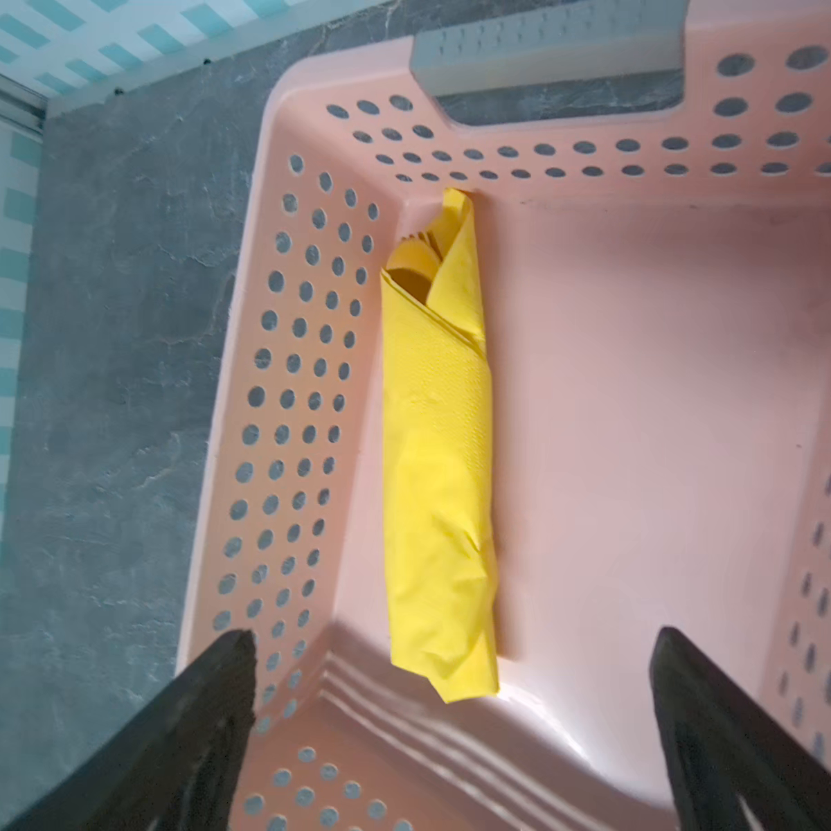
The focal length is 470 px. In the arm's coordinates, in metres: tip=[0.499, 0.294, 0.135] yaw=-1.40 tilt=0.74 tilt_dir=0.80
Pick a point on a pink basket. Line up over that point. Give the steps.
Pink basket: pixel (757, 261)
Where the gripper would land: (577, 552)
Gap right in the image: about 0.071 m
Gap up in the image: about 0.104 m
Image right, in the arm's axes = (cos(yaw), sin(yaw)) = (cos(-1.40), sin(-1.40)) = (0.170, -0.985)
Image up, in the arm's axes = (-sin(yaw), cos(yaw)) = (0.985, 0.170)
Move = gap right * image right + gap up * image up = 0.071 * (0.170, -0.985) + 0.104 * (0.985, 0.170) = (0.115, -0.052) m
Target = tip + move = (0.499, 0.294) + (0.115, -0.052) = (0.614, 0.242) m
Length of the move = sqrt(0.115^2 + (-0.052)^2) = 0.126 m
Lined up already (within 0.02 m)? 0.126 >= 0.02, so no
